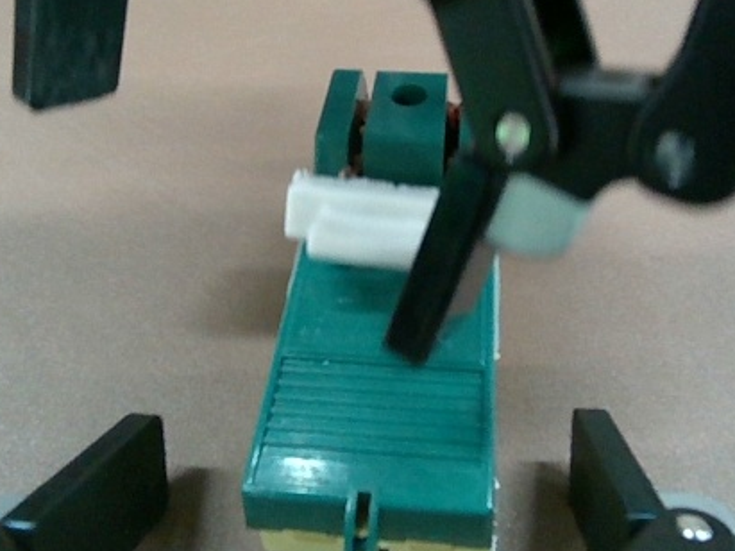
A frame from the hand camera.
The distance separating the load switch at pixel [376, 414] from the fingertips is 4.7 centimetres.
